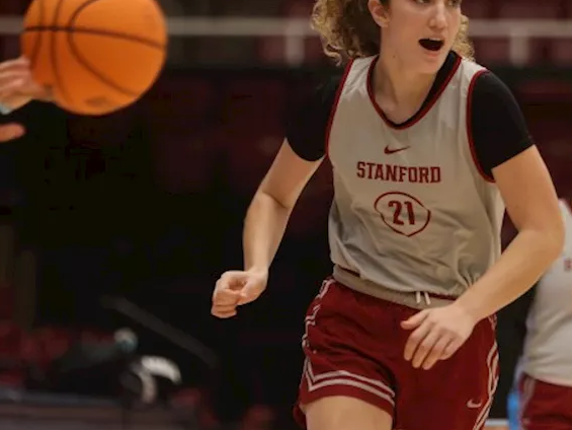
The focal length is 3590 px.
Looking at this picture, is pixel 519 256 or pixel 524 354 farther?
pixel 524 354

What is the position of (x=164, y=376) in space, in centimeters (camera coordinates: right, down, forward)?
(-63, 83, 1845)

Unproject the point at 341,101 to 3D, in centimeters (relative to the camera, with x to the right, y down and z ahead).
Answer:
(14, -29, 909)

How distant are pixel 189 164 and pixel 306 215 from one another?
1.08 meters

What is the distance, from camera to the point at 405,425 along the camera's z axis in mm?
8910

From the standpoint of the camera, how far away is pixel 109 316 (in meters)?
30.3

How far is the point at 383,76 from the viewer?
9051 mm

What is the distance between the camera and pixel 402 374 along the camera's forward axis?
8832 millimetres

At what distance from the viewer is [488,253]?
911 centimetres

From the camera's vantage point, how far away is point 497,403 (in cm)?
1107

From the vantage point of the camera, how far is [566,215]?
1264 cm

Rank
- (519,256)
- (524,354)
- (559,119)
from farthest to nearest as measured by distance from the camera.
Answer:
(559,119) → (524,354) → (519,256)

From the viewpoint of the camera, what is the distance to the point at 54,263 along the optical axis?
3101 centimetres

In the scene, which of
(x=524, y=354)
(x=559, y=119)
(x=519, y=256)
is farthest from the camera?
(x=559, y=119)

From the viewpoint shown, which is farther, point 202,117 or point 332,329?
point 202,117

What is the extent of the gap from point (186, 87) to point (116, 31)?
70.3 feet

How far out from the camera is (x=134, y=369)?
58.5 feet

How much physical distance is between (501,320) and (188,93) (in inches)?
678

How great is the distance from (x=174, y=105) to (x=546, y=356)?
55.9 feet

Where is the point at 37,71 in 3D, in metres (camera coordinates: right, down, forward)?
(-0.51, -0.29, 7.40)

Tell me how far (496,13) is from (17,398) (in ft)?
53.1

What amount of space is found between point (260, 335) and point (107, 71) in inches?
897

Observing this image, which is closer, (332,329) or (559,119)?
(332,329)
